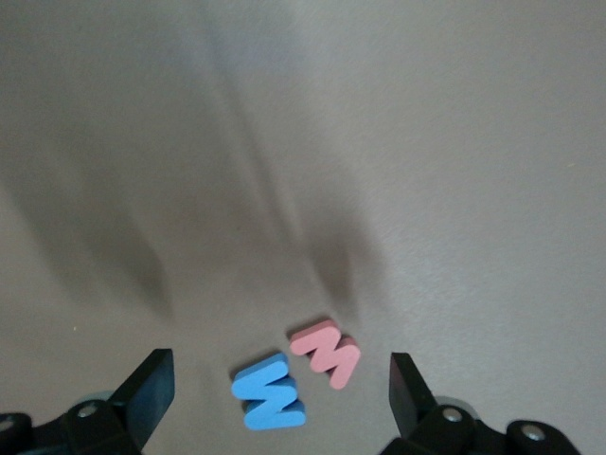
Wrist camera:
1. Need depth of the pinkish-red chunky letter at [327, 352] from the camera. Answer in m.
0.180 m
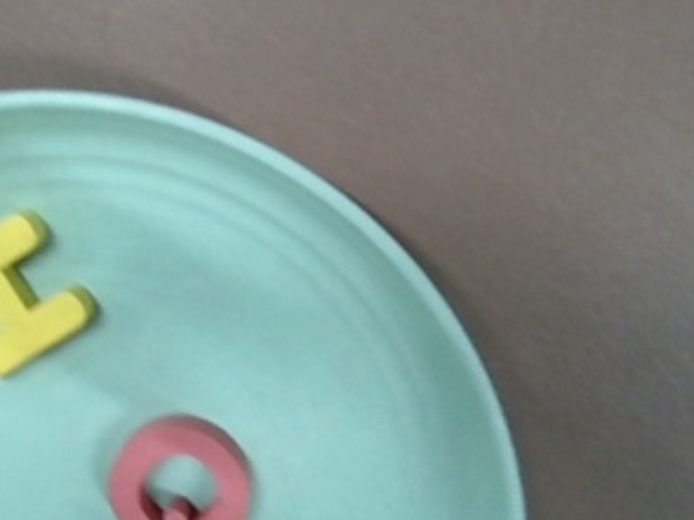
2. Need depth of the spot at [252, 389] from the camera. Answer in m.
0.210 m
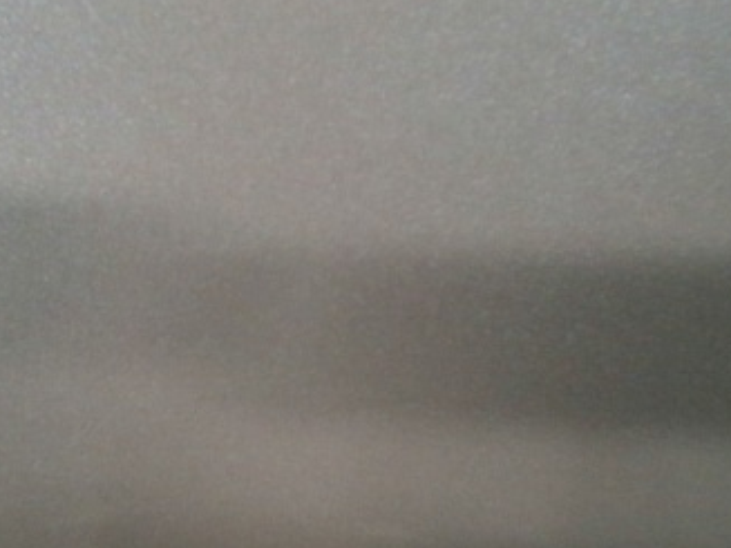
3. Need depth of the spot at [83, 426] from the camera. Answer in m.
0.150 m
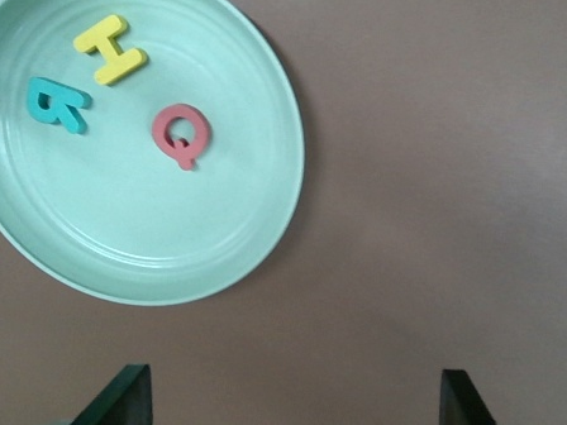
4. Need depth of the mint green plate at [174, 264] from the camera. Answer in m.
0.324 m
